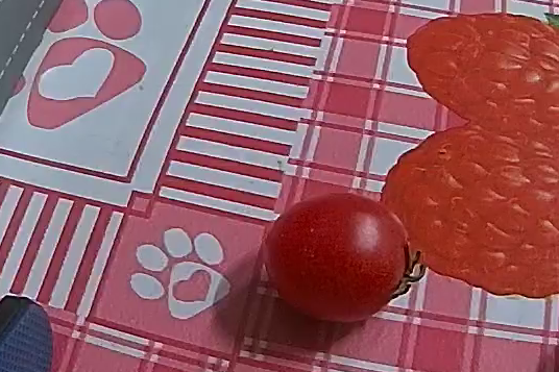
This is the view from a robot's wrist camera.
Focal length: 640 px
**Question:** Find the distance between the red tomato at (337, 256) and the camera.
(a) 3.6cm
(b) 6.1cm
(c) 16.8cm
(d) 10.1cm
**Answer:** d

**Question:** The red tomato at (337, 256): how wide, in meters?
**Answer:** 0.024m

